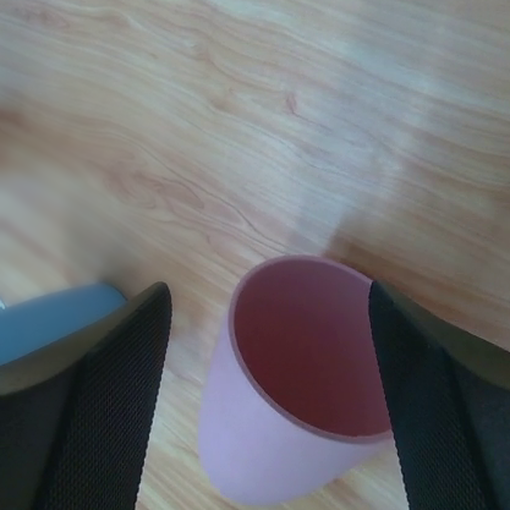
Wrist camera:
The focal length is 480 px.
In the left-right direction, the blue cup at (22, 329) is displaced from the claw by 0.14 m left.
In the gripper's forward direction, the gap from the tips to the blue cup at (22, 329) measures 0.05 m.
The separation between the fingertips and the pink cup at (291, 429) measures 0.04 m.
